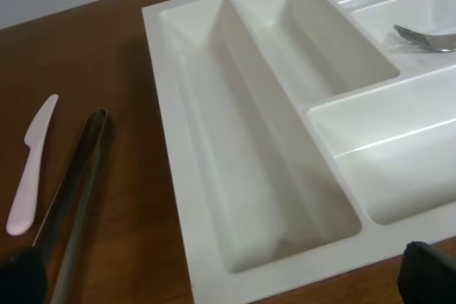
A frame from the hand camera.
Whether the white plastic knife at column 21, row 216 is to the gripper's right. Return a boolean. -> False
The distance from the gripper fingertips to the silver utensil at column 434, row 42 is what? -> 34.5 cm.
What is the remaining forward travel for the fingers to reach the white plastic knife at column 21, row 216? -> 16.2 cm.
